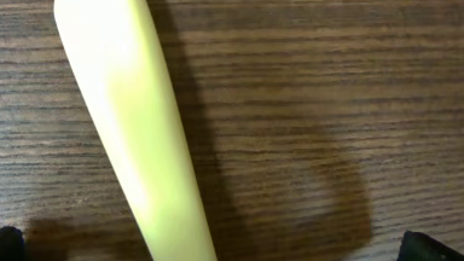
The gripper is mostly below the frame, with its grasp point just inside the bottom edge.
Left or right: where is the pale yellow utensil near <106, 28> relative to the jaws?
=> Left, no doubt.
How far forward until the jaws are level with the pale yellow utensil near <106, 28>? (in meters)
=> 0.018m ahead.
